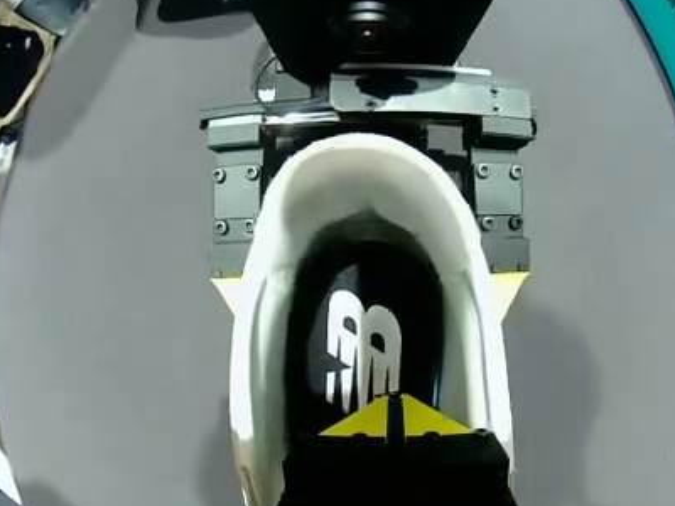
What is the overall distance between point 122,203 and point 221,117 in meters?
0.125

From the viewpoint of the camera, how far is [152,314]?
19.0 centimetres

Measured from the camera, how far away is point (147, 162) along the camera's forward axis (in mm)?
210

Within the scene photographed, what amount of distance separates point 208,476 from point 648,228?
308mm

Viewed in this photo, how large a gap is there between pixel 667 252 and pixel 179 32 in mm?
394

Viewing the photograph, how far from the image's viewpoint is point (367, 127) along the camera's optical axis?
0.134 m

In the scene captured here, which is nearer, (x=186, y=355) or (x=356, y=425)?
(x=356, y=425)

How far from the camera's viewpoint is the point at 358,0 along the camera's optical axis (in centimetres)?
7.5

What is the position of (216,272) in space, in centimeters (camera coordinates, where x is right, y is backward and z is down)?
(-4.6, -13.1, 0.7)

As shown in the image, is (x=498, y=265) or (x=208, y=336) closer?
(x=498, y=265)

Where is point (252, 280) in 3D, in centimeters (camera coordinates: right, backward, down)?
(-2.2, -9.2, 0.7)

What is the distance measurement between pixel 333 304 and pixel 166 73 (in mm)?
222

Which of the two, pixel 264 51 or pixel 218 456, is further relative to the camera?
pixel 264 51

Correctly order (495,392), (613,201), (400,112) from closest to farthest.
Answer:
(495,392), (400,112), (613,201)

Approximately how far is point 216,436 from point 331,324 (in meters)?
0.106

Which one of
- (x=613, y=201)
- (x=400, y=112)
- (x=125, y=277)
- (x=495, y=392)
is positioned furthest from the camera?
(x=125, y=277)

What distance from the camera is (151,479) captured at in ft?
0.563

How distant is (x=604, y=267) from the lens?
0.531 feet

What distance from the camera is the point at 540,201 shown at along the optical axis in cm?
17.4

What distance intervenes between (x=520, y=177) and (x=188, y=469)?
230mm

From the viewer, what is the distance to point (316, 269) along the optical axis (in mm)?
135

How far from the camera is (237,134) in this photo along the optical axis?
0.130 m

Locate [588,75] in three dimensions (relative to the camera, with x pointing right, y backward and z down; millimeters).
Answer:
(171, -186, -132)
